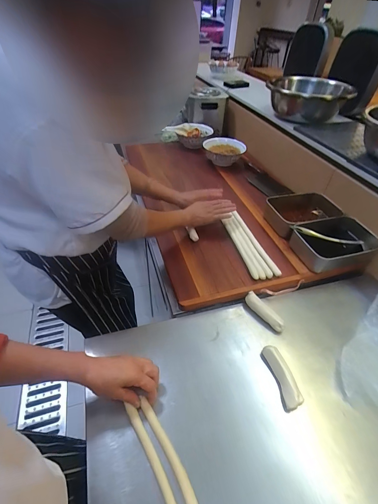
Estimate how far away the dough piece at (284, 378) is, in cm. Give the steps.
Edge pixels: (268, 345), (296, 409)
Physical size ≈ 13.7 cm
Size in the image = √((296 − 268)² + (409 − 345)²) = 70 px
Focal length ≈ 260 px
Depth = focal length × physical size / size in the image = 260 × 13.7 / 70 = 50.9 cm
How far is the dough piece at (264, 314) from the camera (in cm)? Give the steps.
Edge pixels: (246, 295), (283, 329)
Physical size ≈ 11.9 cm
Size in the image = √((283 − 246)² + (329 − 295)²) = 50 px
Depth = focal length × physical size / size in the image = 260 × 11.9 / 50 = 61.9 cm
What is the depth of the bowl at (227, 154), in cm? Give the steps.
Edge pixels: (203, 148), (246, 148)
Physical size ≈ 19.6 cm
Size in the image = 246 − 203 = 43 px
Depth = focal length × physical size / size in the image = 260 × 19.6 / 43 = 118.5 cm
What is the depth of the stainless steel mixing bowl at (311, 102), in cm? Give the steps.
Edge pixels: (266, 86), (356, 95)
Physical size ≈ 35.2 cm
Size in the image = √((356 − 266)² + (95 − 86)²) = 90 px
Depth = focal length × physical size / size in the image = 260 × 35.2 / 90 = 101.7 cm
